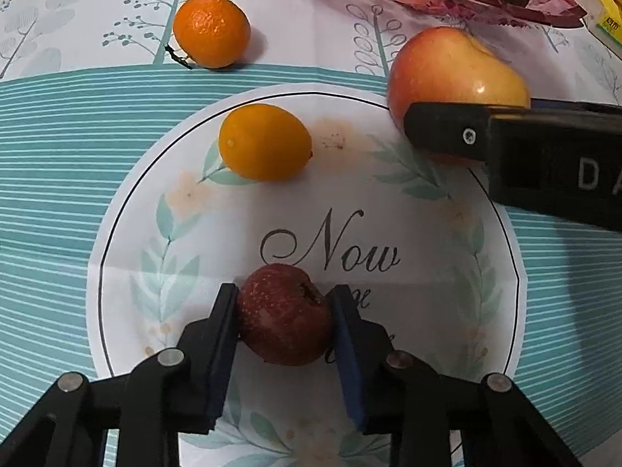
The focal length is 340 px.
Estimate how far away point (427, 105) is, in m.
0.11
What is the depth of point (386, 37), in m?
0.18
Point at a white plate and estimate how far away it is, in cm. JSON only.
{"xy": [392, 225], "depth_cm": 14.3}
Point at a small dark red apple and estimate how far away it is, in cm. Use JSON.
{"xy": [285, 322], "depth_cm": 9.7}
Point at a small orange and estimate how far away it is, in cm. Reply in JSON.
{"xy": [212, 28], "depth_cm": 13.7}
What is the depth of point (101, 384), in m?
0.07
